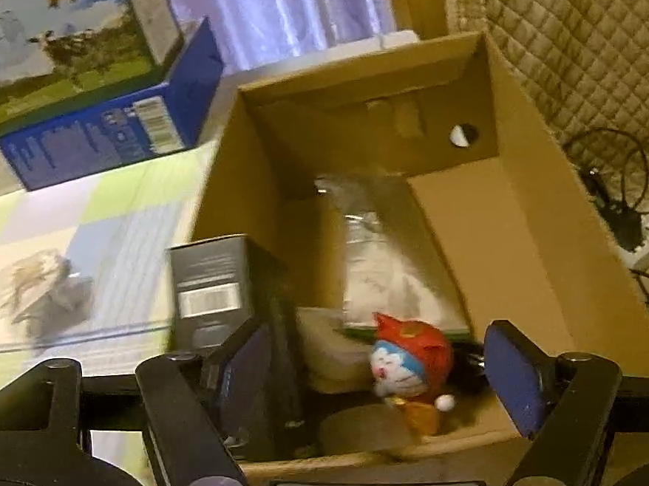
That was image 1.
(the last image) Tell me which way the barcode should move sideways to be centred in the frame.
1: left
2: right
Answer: 2
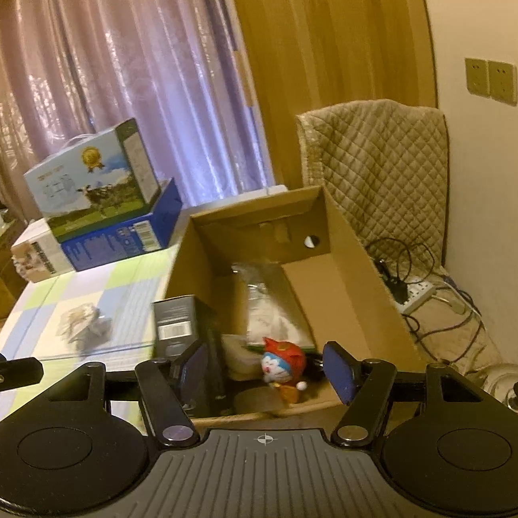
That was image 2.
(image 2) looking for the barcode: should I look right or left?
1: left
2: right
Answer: 1
